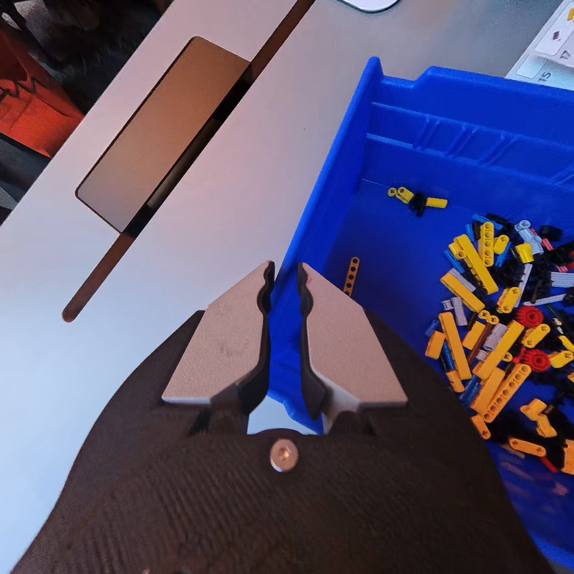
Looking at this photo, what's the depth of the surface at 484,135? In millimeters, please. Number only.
158
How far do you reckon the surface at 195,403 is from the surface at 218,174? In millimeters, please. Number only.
268
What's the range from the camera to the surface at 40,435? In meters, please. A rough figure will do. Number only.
0.26
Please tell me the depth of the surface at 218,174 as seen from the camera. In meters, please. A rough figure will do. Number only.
0.27
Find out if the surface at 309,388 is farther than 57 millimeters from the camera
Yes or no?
Yes
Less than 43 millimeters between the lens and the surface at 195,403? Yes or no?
No
